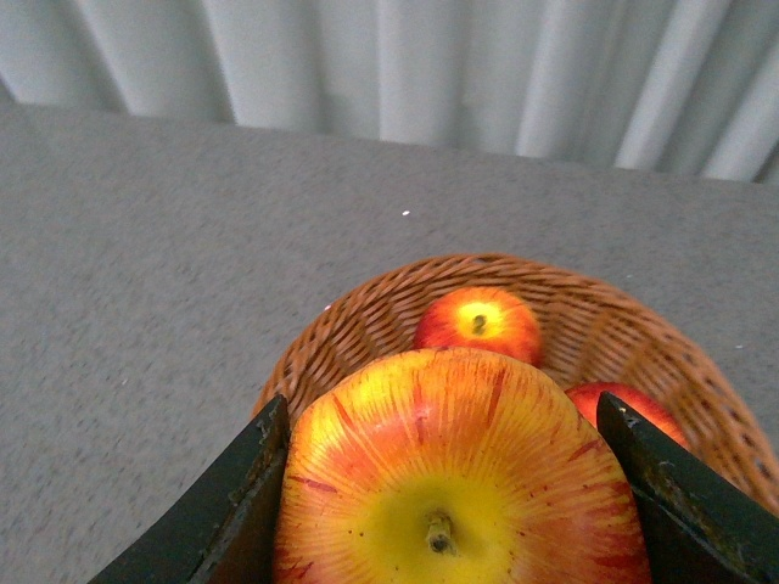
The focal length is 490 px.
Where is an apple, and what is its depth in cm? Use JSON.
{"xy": [447, 465], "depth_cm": 7.6}
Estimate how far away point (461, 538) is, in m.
0.077
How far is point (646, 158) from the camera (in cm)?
46.9
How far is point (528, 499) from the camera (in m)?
0.074
